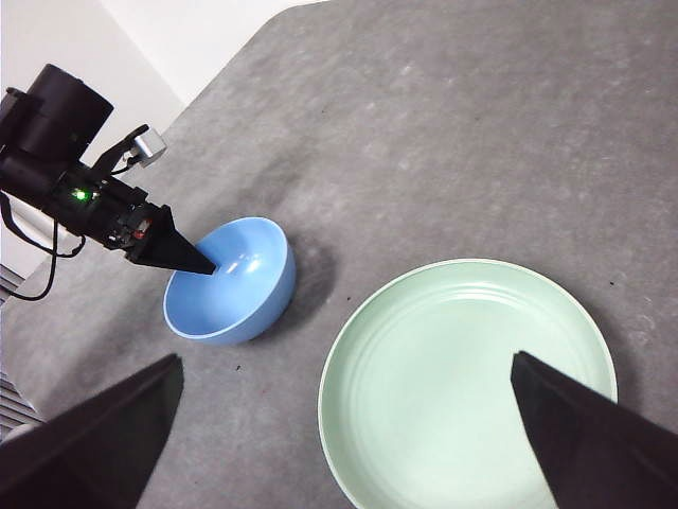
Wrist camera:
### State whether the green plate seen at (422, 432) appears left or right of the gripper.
It's right for the green plate seen at (422, 432).

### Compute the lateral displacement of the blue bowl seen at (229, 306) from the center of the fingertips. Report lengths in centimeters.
I'd say 11.9 cm to the left.

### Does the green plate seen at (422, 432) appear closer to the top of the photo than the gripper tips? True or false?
False.

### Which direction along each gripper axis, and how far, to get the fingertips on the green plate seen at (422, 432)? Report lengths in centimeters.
The gripper should go 5.1 cm to the right, 16.4 cm down and 16.0 cm forward.

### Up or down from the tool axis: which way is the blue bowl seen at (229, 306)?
In the gripper frame, pointing straight at the blue bowl seen at (229, 306) requires the gripper to move down.

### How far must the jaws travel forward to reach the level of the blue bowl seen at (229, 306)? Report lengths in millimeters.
The blue bowl seen at (229, 306): 326 mm.

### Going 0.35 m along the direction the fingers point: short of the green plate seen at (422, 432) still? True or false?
false

